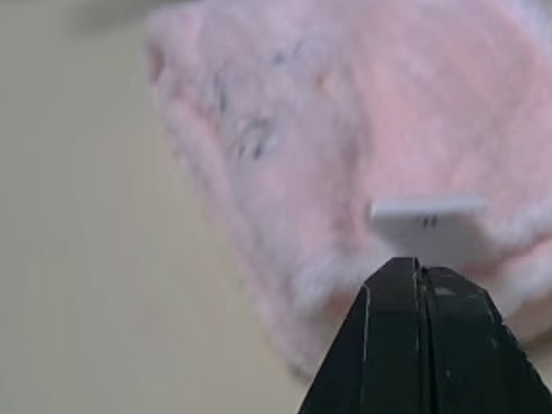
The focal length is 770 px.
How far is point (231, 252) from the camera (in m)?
0.224
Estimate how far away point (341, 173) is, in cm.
19.9
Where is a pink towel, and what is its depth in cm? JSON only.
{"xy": [396, 72], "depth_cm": 22.9}
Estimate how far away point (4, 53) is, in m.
0.318
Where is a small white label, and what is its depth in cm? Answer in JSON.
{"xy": [434, 231], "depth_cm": 18.5}
